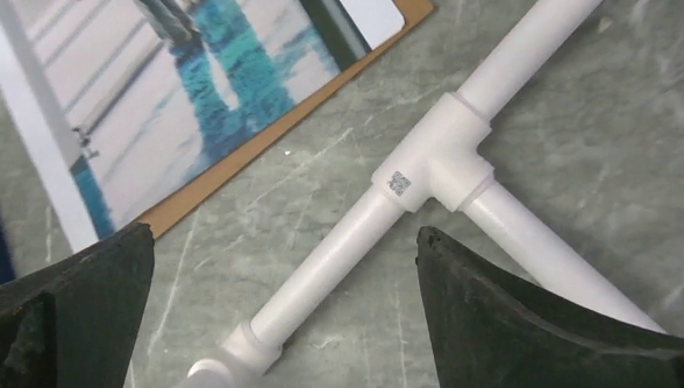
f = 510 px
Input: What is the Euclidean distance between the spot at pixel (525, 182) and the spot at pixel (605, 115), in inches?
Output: 2.2 in
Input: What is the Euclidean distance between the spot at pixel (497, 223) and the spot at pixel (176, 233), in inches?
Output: 8.7 in
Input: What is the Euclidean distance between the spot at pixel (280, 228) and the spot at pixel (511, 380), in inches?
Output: 10.5 in
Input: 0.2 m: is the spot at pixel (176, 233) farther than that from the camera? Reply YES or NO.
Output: YES
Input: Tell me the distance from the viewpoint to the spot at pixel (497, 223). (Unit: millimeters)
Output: 280 mm
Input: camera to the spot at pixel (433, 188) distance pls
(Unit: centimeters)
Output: 28.6 cm
